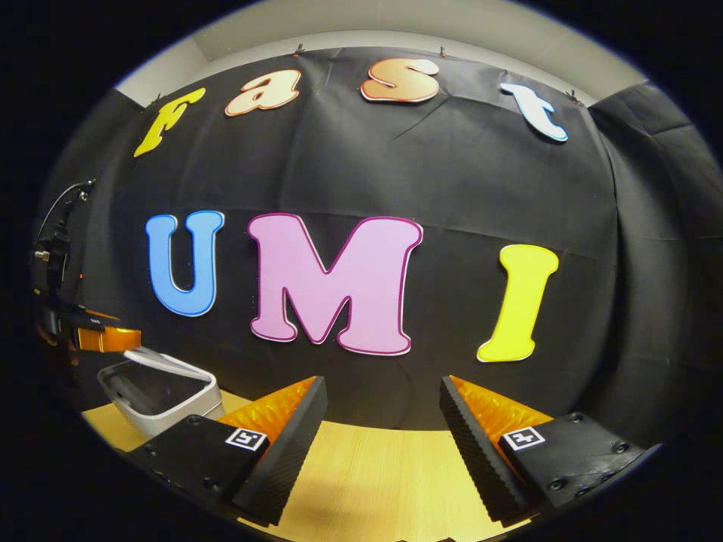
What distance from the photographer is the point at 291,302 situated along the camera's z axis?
1.555 feet

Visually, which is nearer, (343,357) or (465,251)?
(465,251)

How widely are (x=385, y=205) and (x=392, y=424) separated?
0.608 meters

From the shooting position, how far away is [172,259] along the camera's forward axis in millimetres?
501

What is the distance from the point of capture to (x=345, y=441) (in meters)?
0.472

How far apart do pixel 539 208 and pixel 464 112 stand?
315mm

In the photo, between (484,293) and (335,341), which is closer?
(484,293)

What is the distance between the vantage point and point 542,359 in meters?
0.438

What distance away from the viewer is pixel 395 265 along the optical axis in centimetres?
44.2

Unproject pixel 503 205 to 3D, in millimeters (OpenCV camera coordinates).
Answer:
(293, -159, 421)

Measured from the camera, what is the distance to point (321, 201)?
45.3 centimetres

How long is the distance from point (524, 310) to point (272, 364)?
600 mm

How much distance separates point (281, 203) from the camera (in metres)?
0.462

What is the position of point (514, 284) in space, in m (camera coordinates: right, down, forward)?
(0.316, 0.031, 0.427)

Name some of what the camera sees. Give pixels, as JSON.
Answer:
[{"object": "bin", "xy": [157, 391]}]

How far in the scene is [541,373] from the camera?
441 mm

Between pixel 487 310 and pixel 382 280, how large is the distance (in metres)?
0.231
